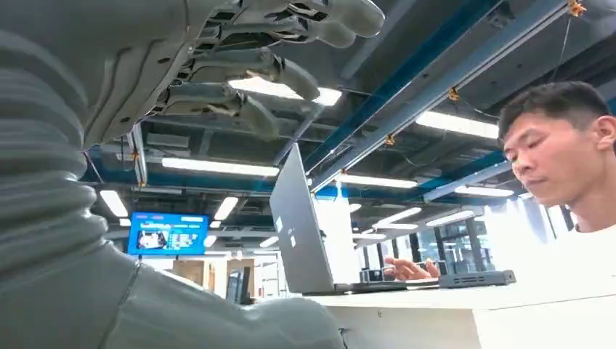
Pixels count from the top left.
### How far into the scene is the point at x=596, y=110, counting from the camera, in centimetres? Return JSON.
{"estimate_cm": 53.3}

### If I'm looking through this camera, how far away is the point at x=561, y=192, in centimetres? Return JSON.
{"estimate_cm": 55.7}

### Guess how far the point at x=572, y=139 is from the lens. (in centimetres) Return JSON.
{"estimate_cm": 53.2}

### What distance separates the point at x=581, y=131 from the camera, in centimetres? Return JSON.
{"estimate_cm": 53.1}

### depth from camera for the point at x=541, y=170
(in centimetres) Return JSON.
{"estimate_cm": 55.8}

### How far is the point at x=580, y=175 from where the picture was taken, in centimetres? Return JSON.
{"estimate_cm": 53.6}

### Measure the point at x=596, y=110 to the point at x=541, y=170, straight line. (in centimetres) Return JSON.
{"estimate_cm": 13.1}

